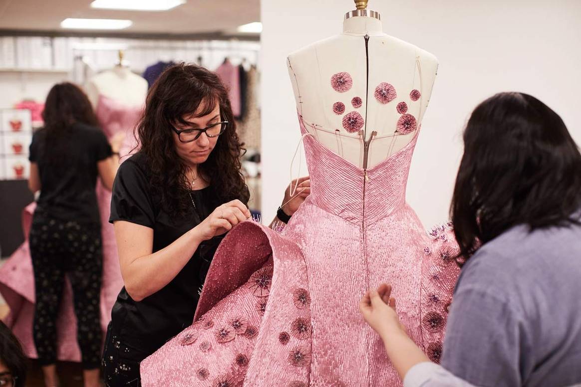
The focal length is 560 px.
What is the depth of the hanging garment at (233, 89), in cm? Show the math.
Edge pixels: (220, 64), (241, 114)
True span ≈ 32.7 cm
Span in pixels = √((241 - 220)² + (114 - 64)²) = 54 px
Depth = focal length · true span / span in pixels = 560 · 32.7 / 54 = 339.1 cm
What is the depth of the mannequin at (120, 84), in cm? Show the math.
Edge pixels: (84, 87), (148, 87)
True span ≈ 39.8 cm
Span in pixels = 148 - 84 = 64 px
Depth = focal length · true span / span in pixels = 560 · 39.8 / 64 = 348.2 cm
